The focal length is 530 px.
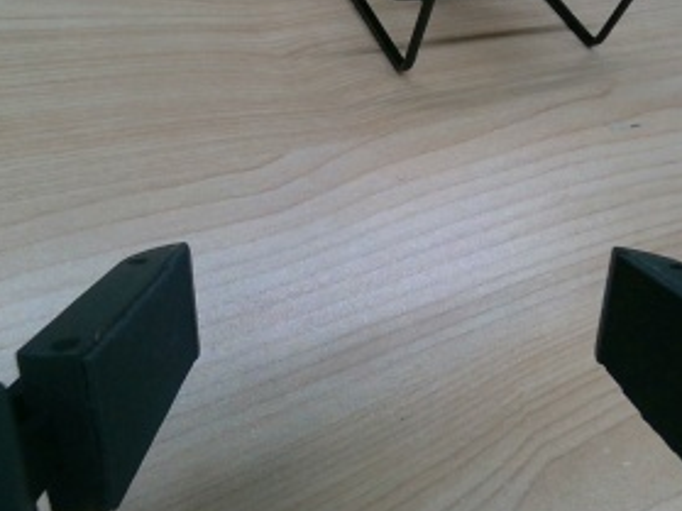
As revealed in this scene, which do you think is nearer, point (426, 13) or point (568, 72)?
point (426, 13)

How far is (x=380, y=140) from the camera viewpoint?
0.633ft

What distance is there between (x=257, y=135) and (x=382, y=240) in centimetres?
5.7

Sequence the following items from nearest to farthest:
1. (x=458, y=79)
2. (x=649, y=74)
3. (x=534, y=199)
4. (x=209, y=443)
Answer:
(x=209, y=443) → (x=534, y=199) → (x=458, y=79) → (x=649, y=74)

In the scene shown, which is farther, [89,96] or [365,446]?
[89,96]

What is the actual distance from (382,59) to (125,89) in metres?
0.100

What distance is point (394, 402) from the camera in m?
0.145

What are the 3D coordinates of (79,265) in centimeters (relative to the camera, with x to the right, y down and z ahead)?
(-7.2, 0.3, 14.8)

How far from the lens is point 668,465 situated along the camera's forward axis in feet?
0.495

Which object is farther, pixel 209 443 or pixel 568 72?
pixel 568 72

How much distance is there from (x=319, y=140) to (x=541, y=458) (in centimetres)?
12.2

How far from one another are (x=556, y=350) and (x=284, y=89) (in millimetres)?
131

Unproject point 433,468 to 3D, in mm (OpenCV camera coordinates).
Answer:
(24, 55, 138)

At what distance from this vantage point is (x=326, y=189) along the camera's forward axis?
177mm

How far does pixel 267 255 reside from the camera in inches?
6.31

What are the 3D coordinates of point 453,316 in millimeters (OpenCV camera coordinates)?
(34, 19, 162)

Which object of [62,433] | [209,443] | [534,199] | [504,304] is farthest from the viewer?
[534,199]

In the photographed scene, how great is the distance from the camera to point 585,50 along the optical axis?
0.816ft

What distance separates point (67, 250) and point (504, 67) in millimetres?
187

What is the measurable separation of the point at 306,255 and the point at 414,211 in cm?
4.2

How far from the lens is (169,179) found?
0.549ft

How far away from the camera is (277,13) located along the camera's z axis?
0.715 ft

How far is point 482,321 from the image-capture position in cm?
16.3
